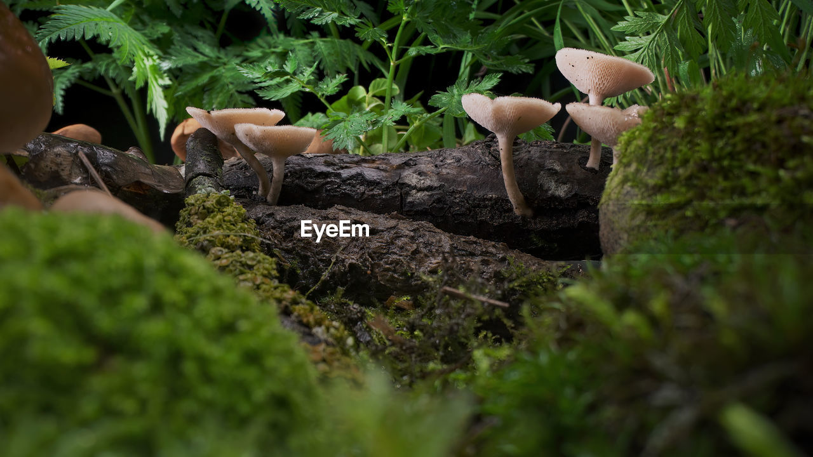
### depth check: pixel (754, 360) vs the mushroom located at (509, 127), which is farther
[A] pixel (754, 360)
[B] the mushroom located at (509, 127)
[B]

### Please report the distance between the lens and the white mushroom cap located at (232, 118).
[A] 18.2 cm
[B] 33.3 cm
[A]

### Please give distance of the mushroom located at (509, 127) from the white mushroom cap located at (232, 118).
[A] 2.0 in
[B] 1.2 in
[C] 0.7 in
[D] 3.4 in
[D]

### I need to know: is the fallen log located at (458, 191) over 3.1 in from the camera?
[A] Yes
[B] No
[A]

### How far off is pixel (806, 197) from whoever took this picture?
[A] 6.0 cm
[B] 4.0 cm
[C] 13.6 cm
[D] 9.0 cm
[D]

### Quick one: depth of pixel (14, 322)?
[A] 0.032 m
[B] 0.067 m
[B]

